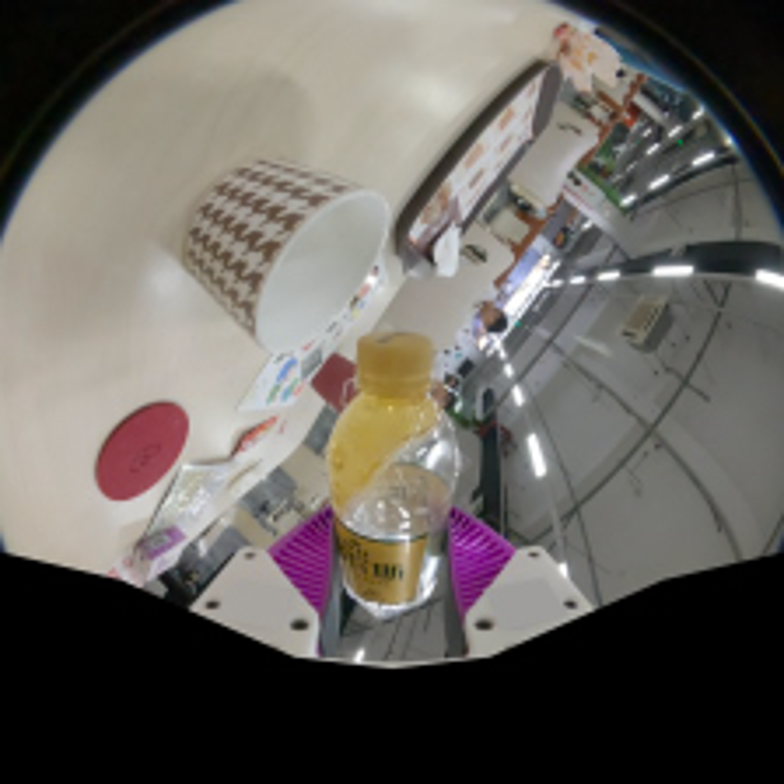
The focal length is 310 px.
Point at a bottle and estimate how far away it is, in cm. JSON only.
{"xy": [393, 460], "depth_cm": 9.3}
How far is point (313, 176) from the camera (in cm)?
9.2
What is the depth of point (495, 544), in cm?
9.9
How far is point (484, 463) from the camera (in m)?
5.638
